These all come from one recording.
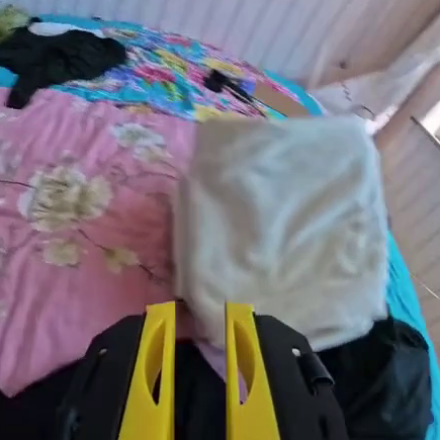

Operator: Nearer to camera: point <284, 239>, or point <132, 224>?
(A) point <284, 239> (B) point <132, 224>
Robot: (A)
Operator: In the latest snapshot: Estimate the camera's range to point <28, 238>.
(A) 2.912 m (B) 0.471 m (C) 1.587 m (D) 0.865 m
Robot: (B)
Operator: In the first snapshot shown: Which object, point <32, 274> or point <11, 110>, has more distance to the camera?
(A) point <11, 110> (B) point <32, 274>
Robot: (A)
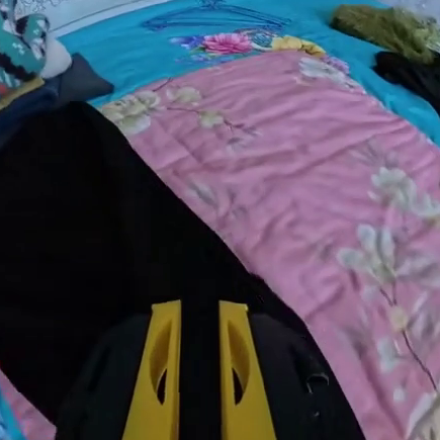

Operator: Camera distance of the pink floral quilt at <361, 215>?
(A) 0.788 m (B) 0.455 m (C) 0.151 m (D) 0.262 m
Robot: (B)
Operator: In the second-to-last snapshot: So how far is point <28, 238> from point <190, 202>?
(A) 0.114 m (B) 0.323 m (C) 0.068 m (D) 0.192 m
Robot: (B)
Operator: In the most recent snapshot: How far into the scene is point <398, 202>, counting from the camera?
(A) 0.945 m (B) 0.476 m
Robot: (B)
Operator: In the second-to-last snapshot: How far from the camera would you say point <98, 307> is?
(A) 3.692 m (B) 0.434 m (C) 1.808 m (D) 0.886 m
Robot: (B)
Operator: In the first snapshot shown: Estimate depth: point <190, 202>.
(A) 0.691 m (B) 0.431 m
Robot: (B)
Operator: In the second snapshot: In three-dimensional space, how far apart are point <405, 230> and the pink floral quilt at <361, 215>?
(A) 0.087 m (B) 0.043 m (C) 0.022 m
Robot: (A)
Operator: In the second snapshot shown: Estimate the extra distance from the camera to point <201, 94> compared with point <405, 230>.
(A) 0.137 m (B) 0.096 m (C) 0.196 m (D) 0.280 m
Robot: (C)
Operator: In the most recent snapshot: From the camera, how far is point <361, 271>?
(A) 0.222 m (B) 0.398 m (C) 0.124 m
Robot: (B)
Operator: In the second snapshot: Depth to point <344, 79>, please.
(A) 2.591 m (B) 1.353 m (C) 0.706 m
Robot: (C)
